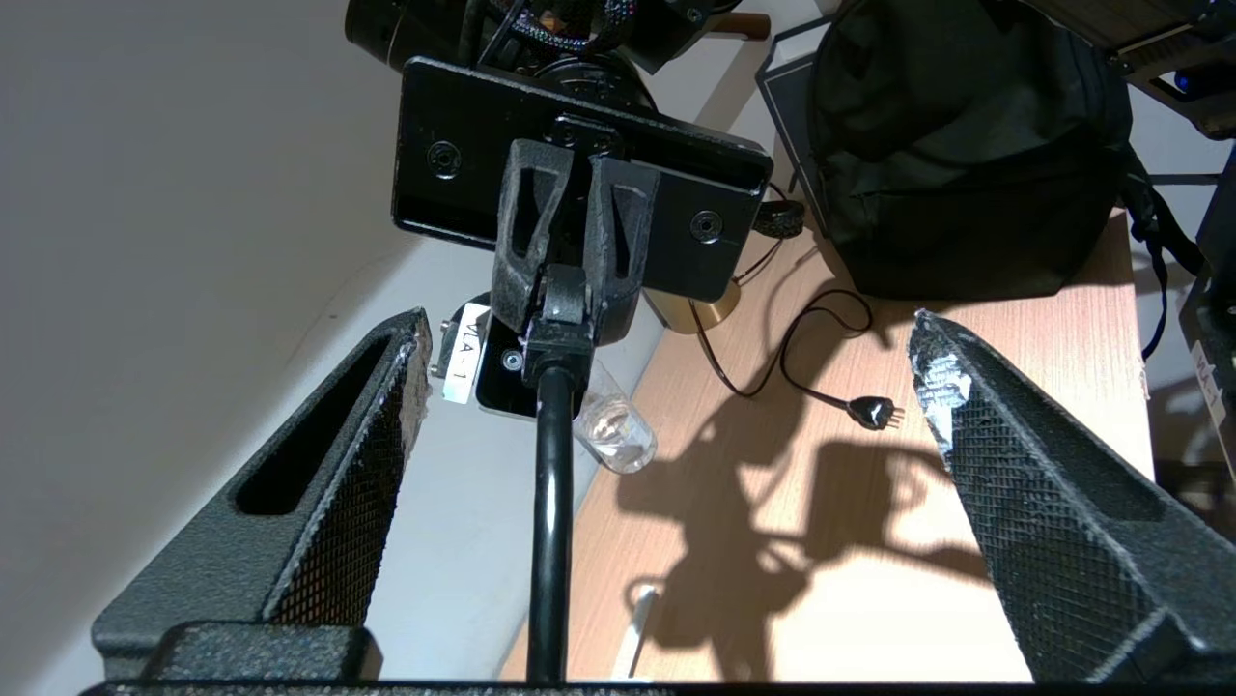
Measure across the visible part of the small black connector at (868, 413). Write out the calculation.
Actual size ≈ 5.3 cm
Endpoints: (848, 413), (903, 413)
Size in the image = 903 - 848 = 55 px
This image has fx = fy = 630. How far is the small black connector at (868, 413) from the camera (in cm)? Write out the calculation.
Depth = focal length * actual size / size in the image = 630 * 5.3 / 55 = 60.7 cm
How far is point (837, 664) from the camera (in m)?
0.495
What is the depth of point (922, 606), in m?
0.491
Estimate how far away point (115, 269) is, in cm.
43.3
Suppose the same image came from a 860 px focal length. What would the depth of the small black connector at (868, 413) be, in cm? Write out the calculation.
Depth = focal length * actual size / size in the image = 860 * 5.3 / 55 = 82.9 cm
